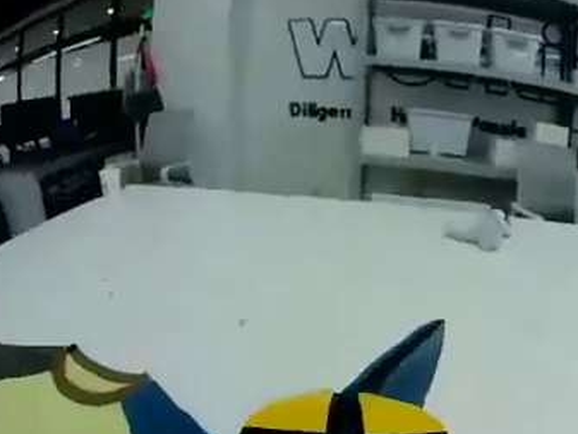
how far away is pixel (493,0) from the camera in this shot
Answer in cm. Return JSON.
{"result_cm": 174.5}
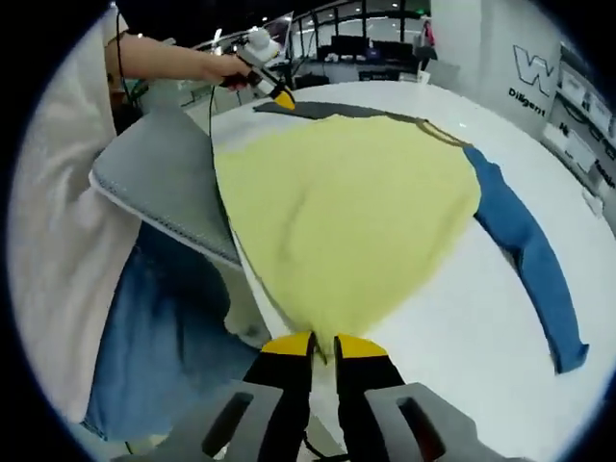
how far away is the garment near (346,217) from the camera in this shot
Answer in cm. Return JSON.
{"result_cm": 20.7}
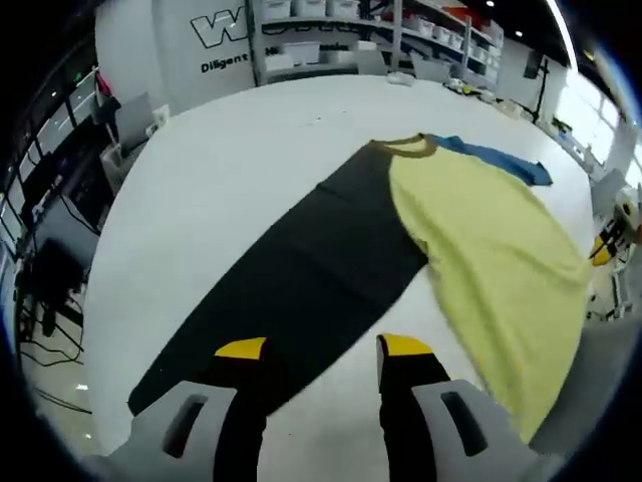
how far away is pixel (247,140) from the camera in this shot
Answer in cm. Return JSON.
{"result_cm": 34.8}
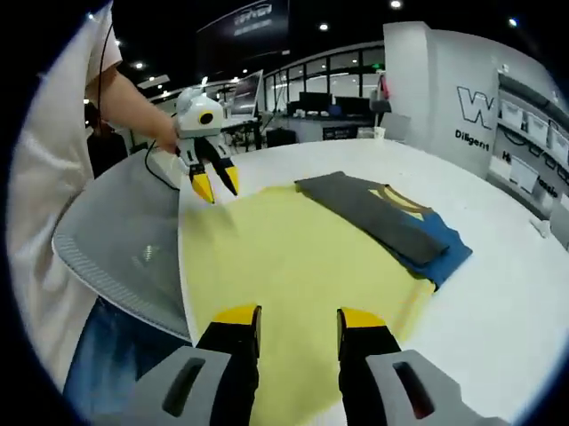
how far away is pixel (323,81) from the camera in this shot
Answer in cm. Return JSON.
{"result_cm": 375.1}
